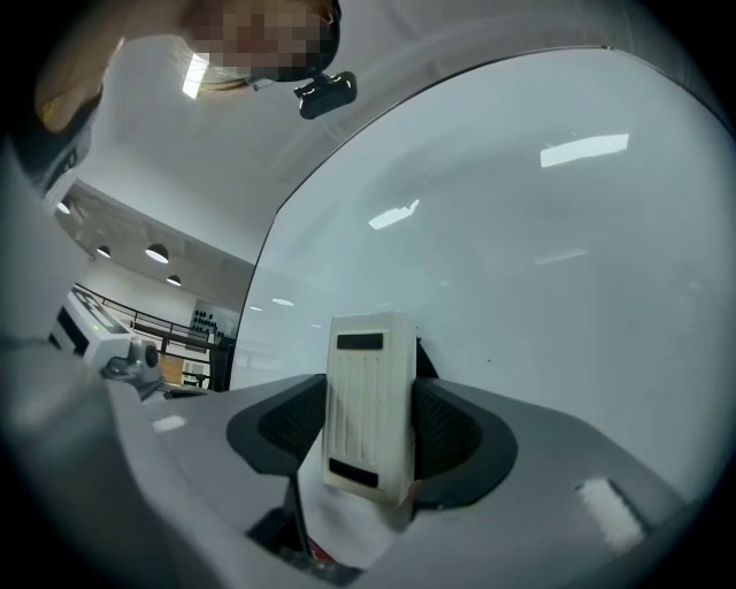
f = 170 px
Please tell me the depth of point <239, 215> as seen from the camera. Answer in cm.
216.9 cm
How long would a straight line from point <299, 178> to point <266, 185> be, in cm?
58.9 cm
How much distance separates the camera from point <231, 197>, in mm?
2045 mm
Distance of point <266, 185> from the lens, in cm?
242.2 cm
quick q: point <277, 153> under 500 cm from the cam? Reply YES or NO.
YES
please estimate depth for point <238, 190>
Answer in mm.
2106 mm
